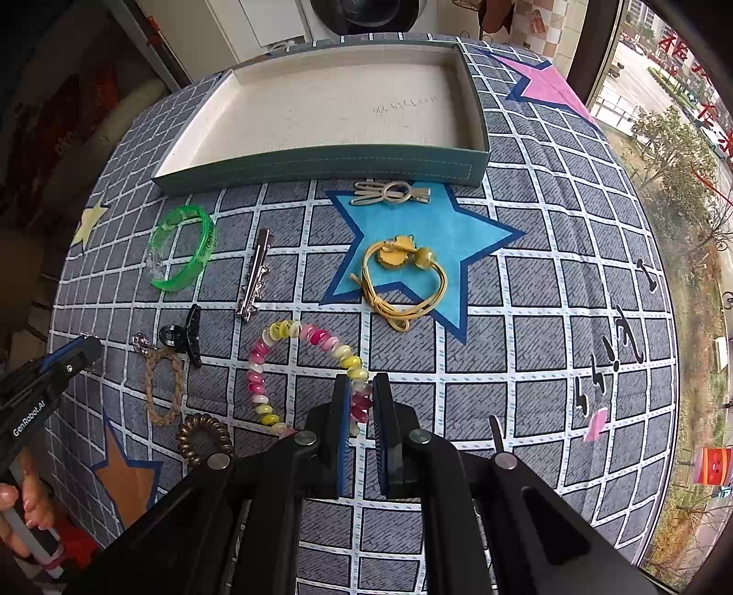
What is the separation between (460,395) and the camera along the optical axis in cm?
14.4

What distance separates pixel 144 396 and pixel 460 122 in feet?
1.143

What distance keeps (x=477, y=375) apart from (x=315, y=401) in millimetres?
93

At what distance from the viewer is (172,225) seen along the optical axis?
0.208m

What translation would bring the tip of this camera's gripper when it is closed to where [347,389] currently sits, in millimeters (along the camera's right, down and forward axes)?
(-6, -6, -21)

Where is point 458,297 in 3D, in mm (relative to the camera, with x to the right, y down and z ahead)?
(58, -9, 158)

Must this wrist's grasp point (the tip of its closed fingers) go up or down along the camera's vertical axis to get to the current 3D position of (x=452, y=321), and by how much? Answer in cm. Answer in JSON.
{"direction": "up", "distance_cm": 3.2}

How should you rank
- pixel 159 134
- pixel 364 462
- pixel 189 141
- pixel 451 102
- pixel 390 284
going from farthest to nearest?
pixel 159 134 → pixel 189 141 → pixel 451 102 → pixel 390 284 → pixel 364 462

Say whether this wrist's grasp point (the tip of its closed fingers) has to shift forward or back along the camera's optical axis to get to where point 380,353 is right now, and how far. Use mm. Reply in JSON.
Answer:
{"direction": "forward", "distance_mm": 28}

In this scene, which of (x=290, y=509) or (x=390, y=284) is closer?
(x=290, y=509)

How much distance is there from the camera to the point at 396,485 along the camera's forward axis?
61mm

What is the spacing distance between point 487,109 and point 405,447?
28.1cm

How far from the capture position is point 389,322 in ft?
0.522

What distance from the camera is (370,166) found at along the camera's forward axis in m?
0.175

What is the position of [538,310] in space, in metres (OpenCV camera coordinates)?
(0.110, -0.001, 0.148)

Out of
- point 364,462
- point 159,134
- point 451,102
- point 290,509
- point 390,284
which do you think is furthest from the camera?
point 159,134

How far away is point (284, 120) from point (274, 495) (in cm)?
28.8

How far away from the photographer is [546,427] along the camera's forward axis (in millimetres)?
130

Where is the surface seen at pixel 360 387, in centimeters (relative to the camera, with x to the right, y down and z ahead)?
(0.1, 3.5, 12.8)

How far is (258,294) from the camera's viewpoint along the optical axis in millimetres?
175

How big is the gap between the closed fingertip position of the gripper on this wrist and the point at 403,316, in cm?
4.8

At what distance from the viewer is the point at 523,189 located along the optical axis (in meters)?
0.169

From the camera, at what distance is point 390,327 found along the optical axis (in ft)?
0.525

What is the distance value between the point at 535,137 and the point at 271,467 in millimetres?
293

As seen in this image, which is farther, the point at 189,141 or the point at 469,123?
the point at 189,141

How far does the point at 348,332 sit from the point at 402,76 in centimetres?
27.3
